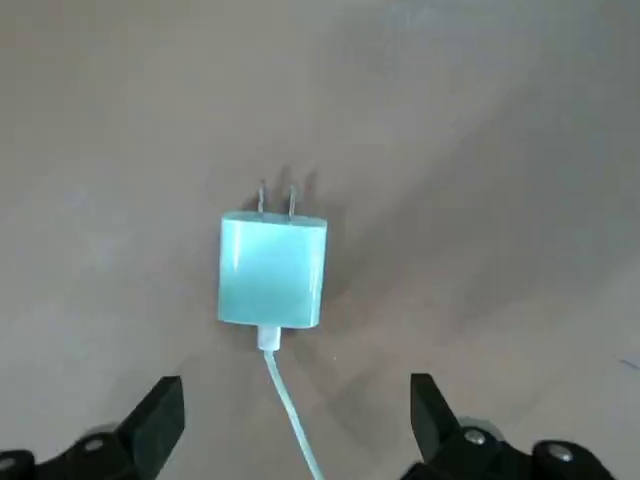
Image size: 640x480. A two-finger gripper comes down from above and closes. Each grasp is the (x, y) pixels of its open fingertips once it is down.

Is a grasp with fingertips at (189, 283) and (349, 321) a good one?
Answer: Yes

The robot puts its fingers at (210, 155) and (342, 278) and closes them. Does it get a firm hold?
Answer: No

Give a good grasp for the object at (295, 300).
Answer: [[203, 257], [346, 269]]

